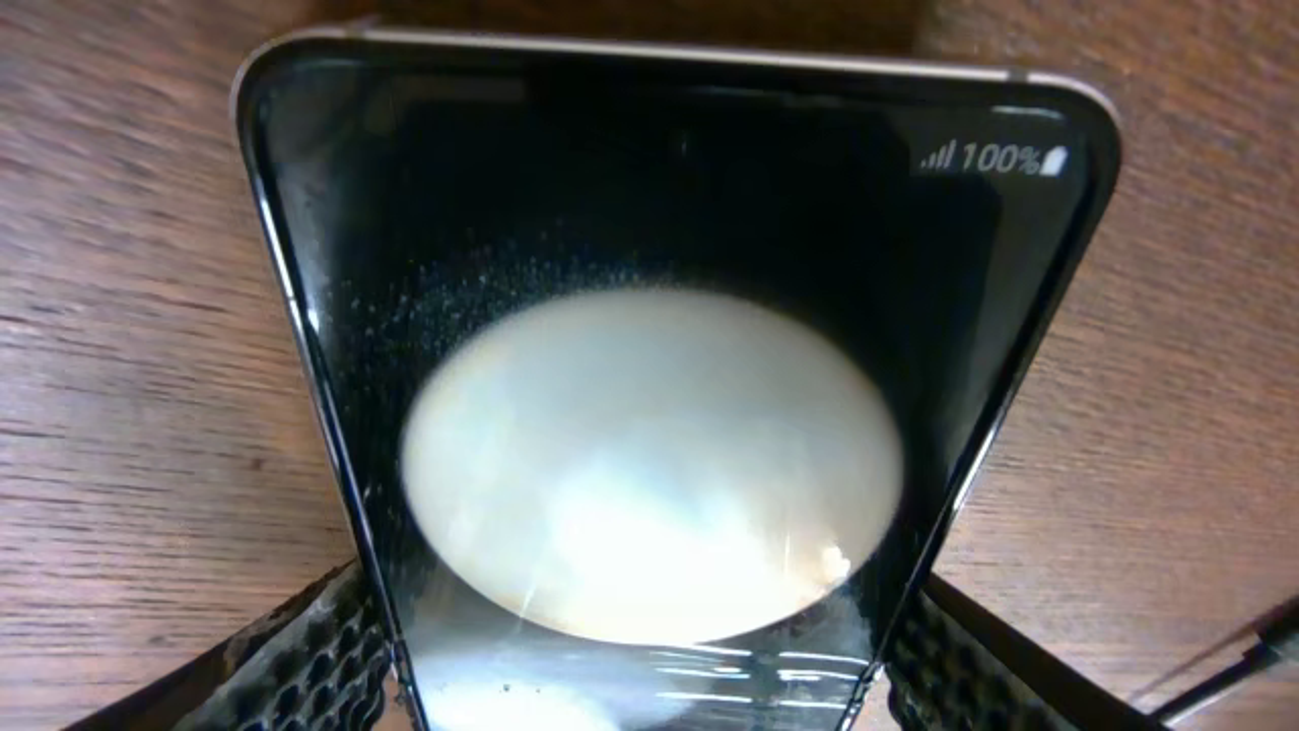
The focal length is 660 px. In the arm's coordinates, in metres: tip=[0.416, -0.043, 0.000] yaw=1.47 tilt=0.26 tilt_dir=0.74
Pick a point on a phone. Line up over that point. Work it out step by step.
Phone: pixel (494, 173)
Spot straight below the gripper: (643, 599)
Error right in the picture ≈ -0.013 m
Error up in the picture ≈ 0.064 m
Picture right, in the arm's axes = (cos(yaw), sin(yaw)) = (cos(1.47), sin(1.47)) = (0.101, 0.995)
Picture up, in the arm's axes = (-sin(yaw), cos(yaw)) = (-0.995, 0.101)
Move = error right × picture right + error up × picture up = -0.013 × (0.101, 0.995) + 0.064 × (-0.995, 0.101) = (-0.065, -0.006) m
Target = tip + move = (0.416, -0.043) + (-0.065, -0.006) = (0.351, -0.049) m
Distance to move = √((-0.065)² + (-0.006)²) = 0.065 m
Lined up to begin with (within 0.02 m)? 0.065 ≥ 0.02, so no
